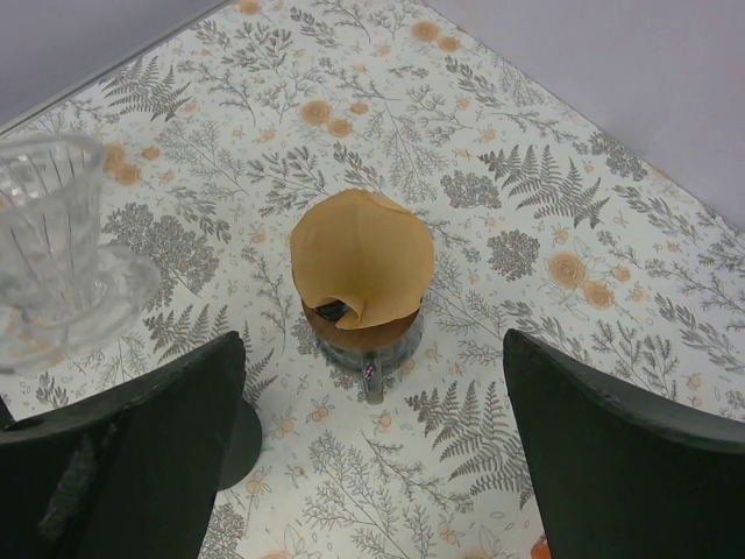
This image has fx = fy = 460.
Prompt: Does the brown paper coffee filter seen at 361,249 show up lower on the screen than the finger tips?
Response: no

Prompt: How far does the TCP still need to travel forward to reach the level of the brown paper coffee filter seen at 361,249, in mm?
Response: 164 millimetres

